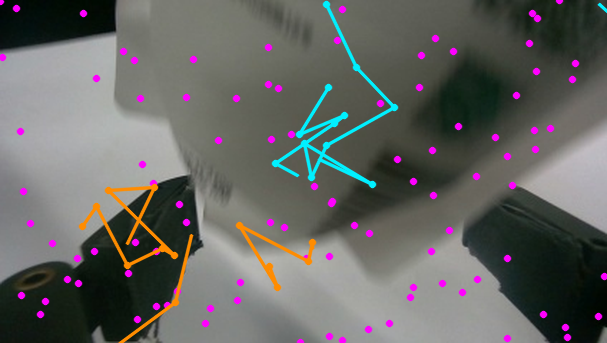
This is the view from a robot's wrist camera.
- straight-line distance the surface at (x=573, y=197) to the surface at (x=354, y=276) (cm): 17.1
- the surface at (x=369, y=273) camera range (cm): 15.3
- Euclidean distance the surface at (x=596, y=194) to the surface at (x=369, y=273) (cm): 18.2
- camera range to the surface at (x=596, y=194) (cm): 21.2
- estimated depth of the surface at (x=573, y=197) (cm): 20.9
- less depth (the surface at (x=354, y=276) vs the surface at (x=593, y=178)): surface at (x=354, y=276)
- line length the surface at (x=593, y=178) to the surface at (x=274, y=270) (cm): 24.2
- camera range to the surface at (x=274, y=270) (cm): 15.0
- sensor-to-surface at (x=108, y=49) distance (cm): 32.0
